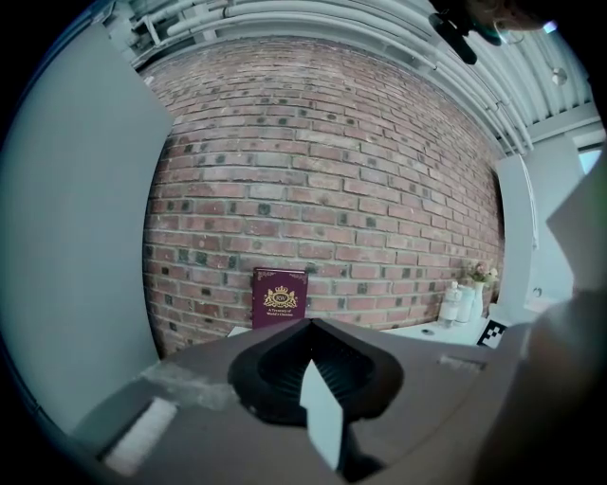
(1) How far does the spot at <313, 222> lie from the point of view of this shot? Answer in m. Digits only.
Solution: 0.445
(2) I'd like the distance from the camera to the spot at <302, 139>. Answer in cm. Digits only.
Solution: 43.4
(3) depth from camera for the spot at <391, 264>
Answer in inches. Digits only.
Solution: 18.7
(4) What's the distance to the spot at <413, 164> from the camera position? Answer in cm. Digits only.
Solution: 48.0
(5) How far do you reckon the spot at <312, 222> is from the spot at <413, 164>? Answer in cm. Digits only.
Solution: 51.8
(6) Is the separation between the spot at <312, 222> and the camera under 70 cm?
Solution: Yep.
